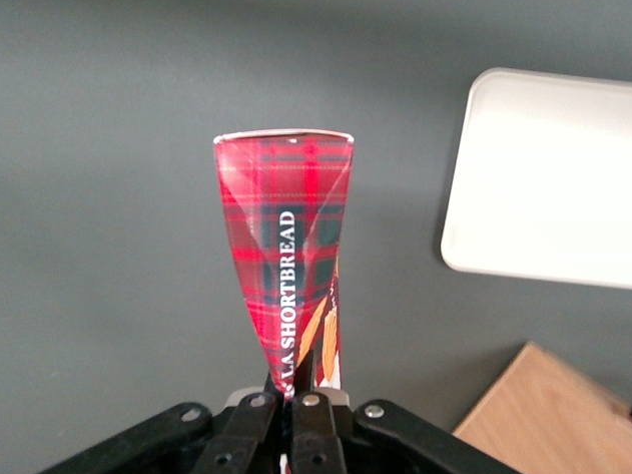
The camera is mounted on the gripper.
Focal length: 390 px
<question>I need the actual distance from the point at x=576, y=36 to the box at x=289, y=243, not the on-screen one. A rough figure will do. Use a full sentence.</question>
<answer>The estimated distance from the box at x=289, y=243 to the point at x=576, y=36 is 56 centimetres.</answer>
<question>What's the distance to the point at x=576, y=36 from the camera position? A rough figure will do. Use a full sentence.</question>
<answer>The point at x=576, y=36 appears at a camera distance of 49 centimetres.</answer>
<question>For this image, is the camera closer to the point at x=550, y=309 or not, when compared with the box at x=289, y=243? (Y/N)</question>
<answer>N.</answer>
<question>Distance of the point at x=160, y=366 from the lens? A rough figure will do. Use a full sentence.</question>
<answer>From the viewpoint of this photo, the point at x=160, y=366 is 61 centimetres away.</answer>
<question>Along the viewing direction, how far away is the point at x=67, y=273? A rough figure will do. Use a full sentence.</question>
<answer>The point at x=67, y=273 has a depth from the camera of 57 centimetres.</answer>
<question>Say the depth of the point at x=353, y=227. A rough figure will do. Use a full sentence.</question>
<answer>Judging by eye, the point at x=353, y=227 is 55 centimetres from the camera.</answer>
